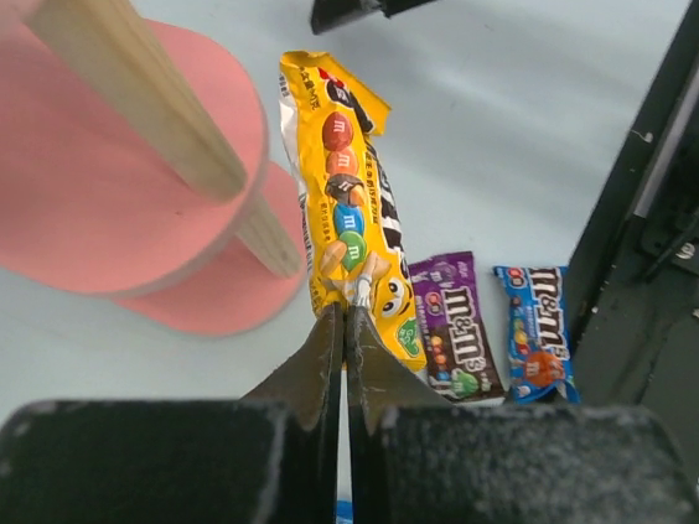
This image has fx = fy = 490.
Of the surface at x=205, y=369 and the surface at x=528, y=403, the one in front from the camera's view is the surface at x=528, y=403.
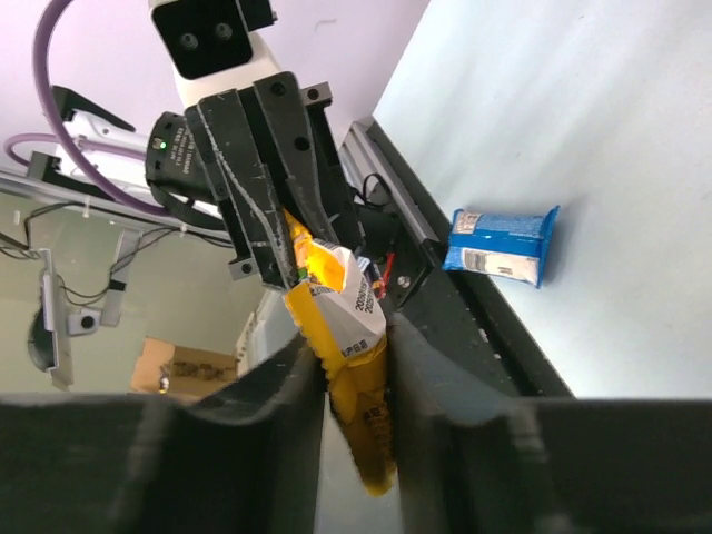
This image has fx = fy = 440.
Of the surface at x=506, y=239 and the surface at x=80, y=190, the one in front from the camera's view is the surface at x=506, y=239.
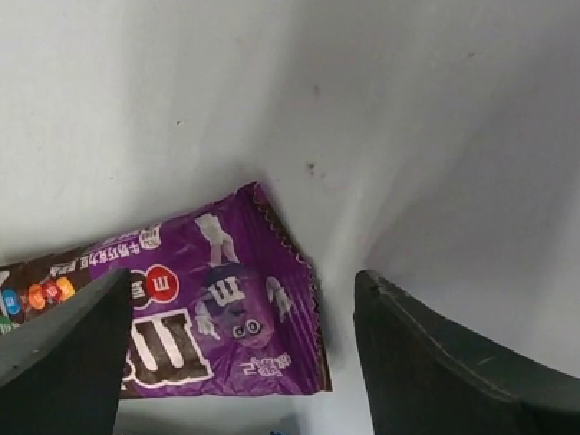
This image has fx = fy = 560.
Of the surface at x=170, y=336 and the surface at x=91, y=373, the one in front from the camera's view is the surface at x=91, y=373.
